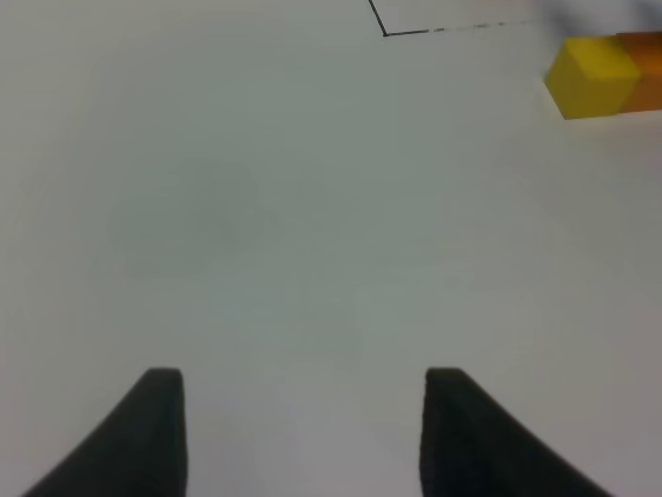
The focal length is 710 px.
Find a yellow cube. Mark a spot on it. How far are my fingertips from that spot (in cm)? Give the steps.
Where the fingertips would meet: at (310, 393), depth ≈ 12.4 cm
Yellow cube: at (590, 74), depth ≈ 47.5 cm
Forward = object depth - fingertip depth = 47.5 - 12.4 = 35.1 cm
Right of the fingertips ≈ 19.4 cm
Down from the fingertips ≈ -12.5 cm
Distance = √(forward² + right² + down²) = √(35.1² + 19.4² + (-12.5)²) = 42.0 cm
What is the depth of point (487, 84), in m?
0.515
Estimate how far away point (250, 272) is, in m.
0.399
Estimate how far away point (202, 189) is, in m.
0.434
